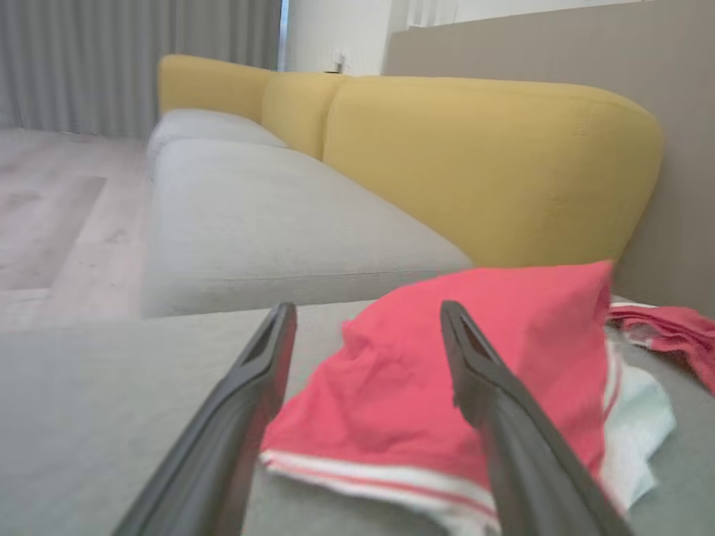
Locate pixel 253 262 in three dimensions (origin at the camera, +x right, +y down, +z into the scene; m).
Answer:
(-0.143, -0.007, 0.506)

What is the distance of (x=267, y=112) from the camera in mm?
2372

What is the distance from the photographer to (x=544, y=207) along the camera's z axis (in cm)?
64.4

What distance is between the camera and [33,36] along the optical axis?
2515 millimetres

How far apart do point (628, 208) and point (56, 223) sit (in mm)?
1729

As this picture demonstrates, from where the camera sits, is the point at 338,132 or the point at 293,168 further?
the point at 338,132

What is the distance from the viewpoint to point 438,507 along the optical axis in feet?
0.516

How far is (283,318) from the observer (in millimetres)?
94

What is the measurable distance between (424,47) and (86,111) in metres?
2.733

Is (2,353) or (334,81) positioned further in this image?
(334,81)

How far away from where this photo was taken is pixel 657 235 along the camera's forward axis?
2.406 ft

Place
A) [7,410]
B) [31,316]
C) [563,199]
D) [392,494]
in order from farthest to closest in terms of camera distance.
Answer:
[31,316]
[563,199]
[7,410]
[392,494]

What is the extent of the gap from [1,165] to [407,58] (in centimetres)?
203.4

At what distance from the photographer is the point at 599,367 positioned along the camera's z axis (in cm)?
23.9

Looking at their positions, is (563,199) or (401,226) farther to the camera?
(401,226)

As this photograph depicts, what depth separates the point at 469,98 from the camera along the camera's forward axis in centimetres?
81.7

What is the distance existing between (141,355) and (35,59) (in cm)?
350.0

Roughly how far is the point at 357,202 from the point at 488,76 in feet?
2.271

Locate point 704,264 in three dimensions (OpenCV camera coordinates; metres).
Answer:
(0.667, -0.008, 0.662)

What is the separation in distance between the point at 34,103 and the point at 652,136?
11.998 feet

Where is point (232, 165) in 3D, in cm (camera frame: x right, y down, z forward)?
(-31.3, -25.6, 92.7)

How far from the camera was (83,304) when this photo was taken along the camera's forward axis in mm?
918

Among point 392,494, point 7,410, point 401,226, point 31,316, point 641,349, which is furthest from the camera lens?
point 31,316
